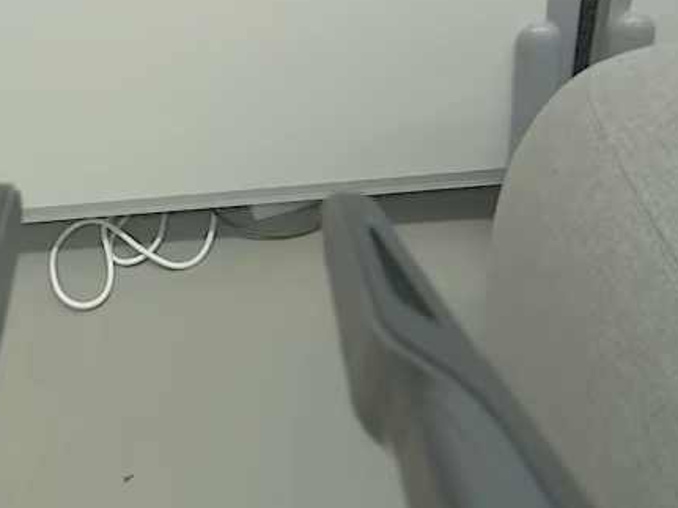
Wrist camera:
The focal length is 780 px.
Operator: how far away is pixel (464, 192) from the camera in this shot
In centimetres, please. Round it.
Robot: Depth: 96 centimeters.
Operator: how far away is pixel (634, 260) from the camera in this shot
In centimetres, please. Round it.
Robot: Depth: 37 centimeters.
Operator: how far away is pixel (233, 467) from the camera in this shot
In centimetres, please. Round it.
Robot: Depth: 67 centimeters.
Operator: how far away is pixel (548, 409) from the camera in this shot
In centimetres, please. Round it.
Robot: Depth: 43 centimeters.
